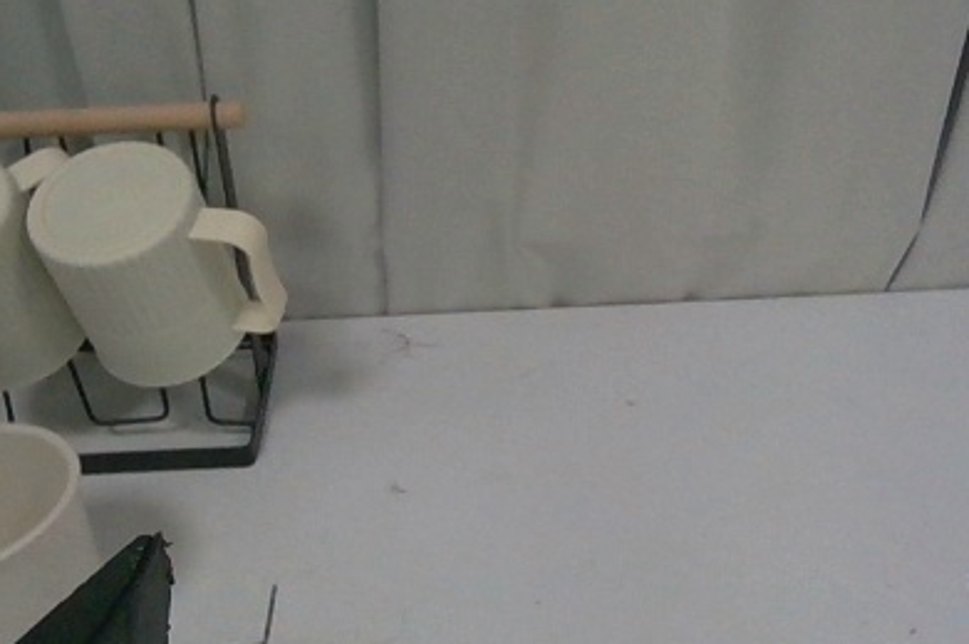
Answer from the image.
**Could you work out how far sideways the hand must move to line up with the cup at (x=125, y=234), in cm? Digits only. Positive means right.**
-15.2

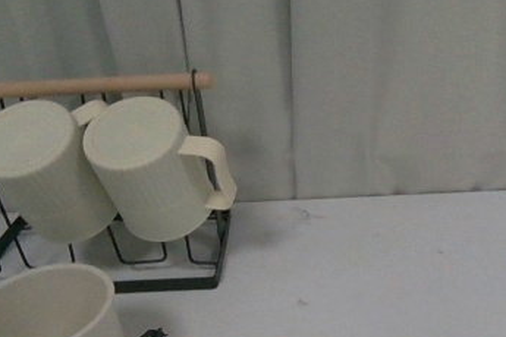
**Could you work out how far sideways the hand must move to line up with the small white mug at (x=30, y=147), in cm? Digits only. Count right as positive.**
-23.4

